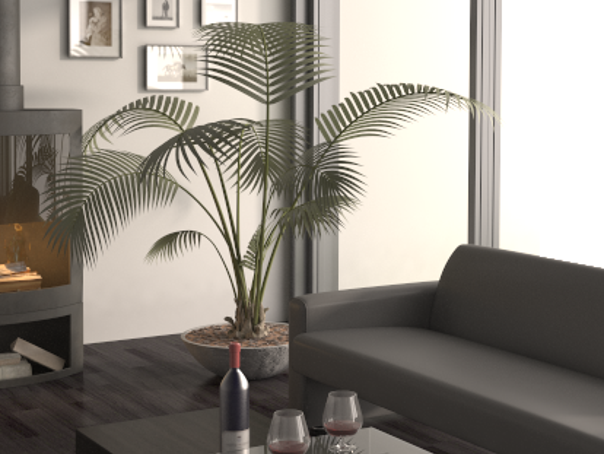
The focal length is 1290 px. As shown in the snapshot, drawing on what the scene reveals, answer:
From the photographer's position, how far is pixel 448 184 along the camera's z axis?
792 centimetres

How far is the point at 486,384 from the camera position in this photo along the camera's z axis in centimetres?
415

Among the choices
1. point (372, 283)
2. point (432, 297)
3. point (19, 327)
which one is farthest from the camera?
point (372, 283)

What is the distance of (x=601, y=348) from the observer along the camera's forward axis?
4.44 metres

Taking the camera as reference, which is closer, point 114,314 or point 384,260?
point 114,314

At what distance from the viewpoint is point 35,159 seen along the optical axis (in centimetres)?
591

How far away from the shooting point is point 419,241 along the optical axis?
7.86 meters

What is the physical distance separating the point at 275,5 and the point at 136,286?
1730 millimetres

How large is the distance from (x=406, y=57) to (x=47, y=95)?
7.22 ft

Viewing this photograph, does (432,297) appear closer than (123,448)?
No

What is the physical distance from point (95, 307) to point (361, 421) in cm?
343

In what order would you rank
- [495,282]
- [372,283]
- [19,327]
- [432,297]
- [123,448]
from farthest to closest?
[372,283] → [19,327] → [432,297] → [495,282] → [123,448]

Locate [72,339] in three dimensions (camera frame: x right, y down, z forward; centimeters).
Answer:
(-106, 52, 617)

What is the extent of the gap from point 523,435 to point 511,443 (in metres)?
0.06

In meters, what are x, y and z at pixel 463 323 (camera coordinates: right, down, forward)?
(0.64, 0.38, 5.13)

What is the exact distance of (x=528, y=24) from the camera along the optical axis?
8.11 meters

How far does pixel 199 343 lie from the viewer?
5.99 metres

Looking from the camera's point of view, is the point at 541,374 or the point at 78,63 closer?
the point at 541,374

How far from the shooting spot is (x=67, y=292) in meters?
6.12

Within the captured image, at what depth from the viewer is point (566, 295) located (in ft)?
15.3

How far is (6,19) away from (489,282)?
8.14 ft

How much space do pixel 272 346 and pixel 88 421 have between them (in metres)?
0.92

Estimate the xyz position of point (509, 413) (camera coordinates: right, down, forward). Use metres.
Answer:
(0.62, 0.56, 3.88)
